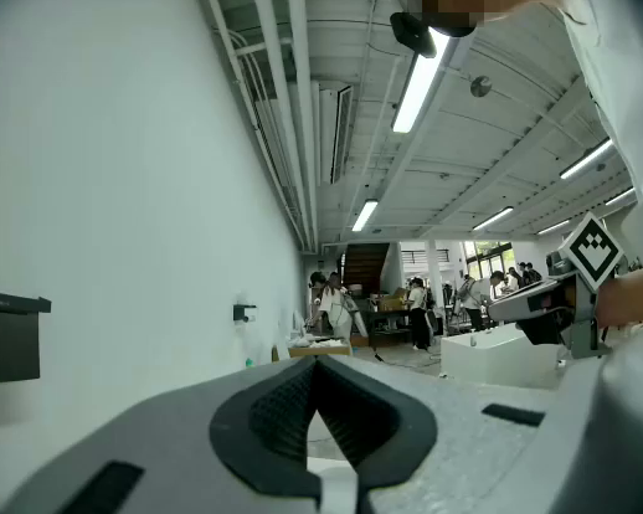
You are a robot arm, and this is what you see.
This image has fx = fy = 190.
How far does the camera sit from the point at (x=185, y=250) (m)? approximately 0.66 m
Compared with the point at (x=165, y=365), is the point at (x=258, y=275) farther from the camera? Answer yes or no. yes
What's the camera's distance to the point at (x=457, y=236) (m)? approximately 4.60 m
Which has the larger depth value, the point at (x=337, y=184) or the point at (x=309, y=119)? the point at (x=337, y=184)
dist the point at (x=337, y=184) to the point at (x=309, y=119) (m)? approximately 1.52 m
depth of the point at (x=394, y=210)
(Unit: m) approximately 3.75 m
